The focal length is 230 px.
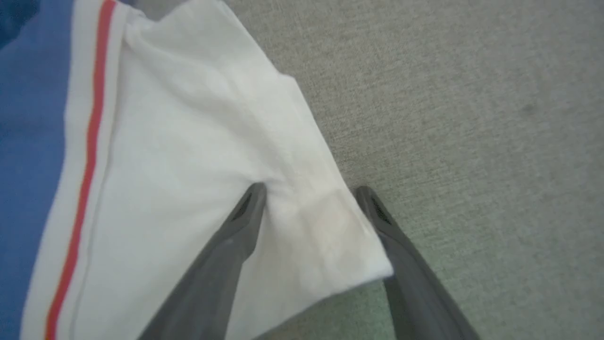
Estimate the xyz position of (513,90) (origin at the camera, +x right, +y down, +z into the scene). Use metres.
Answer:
(0.090, -0.033, 0.096)

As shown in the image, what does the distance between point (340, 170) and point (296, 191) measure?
2.0 centimetres

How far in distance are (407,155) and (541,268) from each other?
0.224 ft

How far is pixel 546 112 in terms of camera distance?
94mm

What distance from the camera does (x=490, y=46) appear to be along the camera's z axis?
9.9 cm

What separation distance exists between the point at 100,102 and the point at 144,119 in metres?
0.018

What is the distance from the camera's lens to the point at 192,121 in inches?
3.87

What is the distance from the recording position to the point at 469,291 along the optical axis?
0.284ft

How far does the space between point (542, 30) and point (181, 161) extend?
17.0 centimetres

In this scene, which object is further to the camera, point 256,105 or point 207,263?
point 256,105

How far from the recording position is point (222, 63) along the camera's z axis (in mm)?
97

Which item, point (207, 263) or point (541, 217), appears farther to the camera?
point (541, 217)

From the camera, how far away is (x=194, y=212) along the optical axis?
9.6 cm

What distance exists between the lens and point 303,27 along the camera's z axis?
104mm

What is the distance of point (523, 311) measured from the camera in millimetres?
85

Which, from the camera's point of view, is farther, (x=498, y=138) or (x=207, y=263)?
(x=498, y=138)

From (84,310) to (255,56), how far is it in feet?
0.428

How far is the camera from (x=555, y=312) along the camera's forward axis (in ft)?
0.277

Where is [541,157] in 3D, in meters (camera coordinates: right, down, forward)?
(0.098, -0.004, 0.092)

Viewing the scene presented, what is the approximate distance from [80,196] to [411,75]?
149 mm

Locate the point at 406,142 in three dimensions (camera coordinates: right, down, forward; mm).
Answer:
(42, -10, 94)
